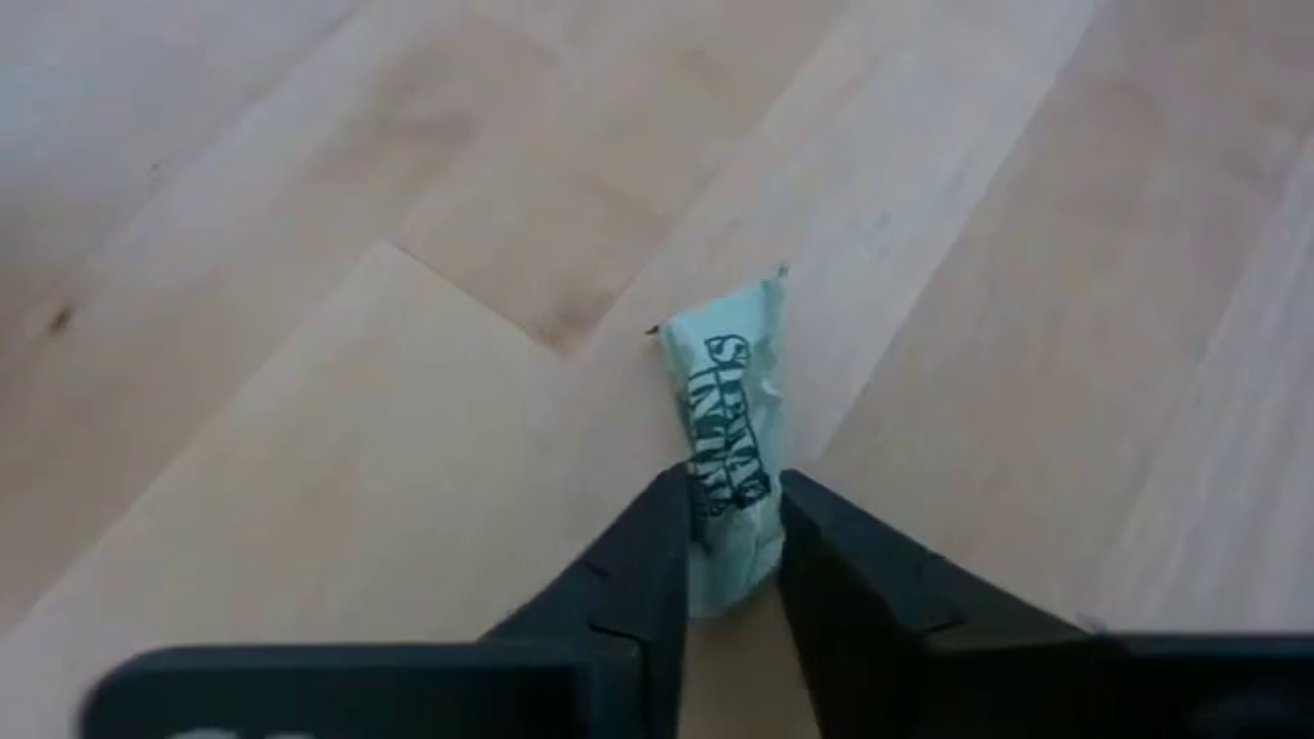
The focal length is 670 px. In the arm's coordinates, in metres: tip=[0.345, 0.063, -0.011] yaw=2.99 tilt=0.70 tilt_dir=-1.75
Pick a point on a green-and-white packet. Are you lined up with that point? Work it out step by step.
Green-and-white packet: pixel (723, 419)
Going straight down, the gripper lands at: (723, 492)
Error right in the image ≈ 0.000 m
Error up in the image ≈ 0.009 m
Image right, in the arm's axes = (cos(yaw), sin(yaw)) = (cos(2.99), sin(2.99)) = (-0.989, 0.151)
Image up, in the arm's axes = (-sin(yaw), cos(yaw)) = (-0.151, -0.989)
Move = error right × image right + error up × image up = 0.000 × (-0.989, 0.151) + 0.009 × (-0.151, -0.989) = (-0.001, -0.009) m
New position = tip + move = (0.345, 0.063) + (-0.001, -0.009) = (0.344, 0.054) m
Length of the move = √((-0.001)² + (-0.009)²) = 0.009 m
Lined up (within 0.02 m)? 0.009 < 0.02, so yes
